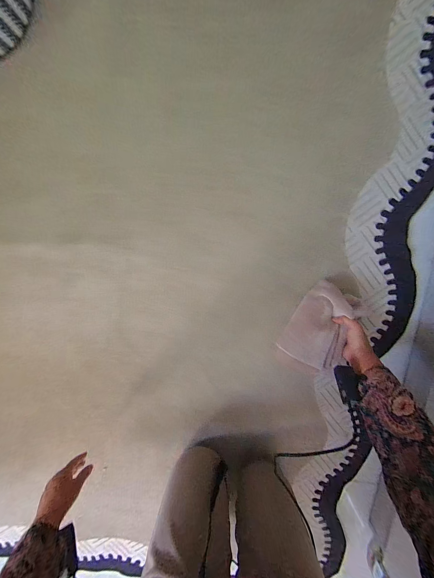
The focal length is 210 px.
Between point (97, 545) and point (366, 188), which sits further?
point (97, 545)

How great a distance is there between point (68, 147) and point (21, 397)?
69.7 centimetres

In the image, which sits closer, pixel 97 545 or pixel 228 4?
pixel 228 4

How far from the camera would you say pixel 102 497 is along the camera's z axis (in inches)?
24.84

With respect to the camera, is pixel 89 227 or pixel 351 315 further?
pixel 89 227

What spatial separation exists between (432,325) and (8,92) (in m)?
1.08

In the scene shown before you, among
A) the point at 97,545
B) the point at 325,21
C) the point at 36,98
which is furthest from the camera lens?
the point at 97,545

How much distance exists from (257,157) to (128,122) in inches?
11.81

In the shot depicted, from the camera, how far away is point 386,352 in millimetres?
542

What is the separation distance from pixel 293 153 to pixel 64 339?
2.442ft

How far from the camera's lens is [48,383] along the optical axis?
60.5 cm

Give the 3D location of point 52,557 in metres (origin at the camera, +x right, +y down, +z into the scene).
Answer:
(-0.257, 0.419, 0.331)

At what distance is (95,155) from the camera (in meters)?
0.49

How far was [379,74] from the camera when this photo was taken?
1.441 ft

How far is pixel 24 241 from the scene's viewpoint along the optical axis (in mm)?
519

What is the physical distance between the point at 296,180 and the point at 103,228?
0.48 meters

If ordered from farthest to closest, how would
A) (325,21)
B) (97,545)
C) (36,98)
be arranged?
(97,545) > (36,98) > (325,21)

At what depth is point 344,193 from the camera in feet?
1.59

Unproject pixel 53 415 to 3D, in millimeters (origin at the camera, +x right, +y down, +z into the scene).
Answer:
(-475, 368, 617)

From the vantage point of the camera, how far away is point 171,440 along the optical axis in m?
0.60

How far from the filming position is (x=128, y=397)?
57.8 centimetres

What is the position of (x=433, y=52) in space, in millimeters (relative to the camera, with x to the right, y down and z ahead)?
(441, -482, 431)

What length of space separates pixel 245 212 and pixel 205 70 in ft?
1.02
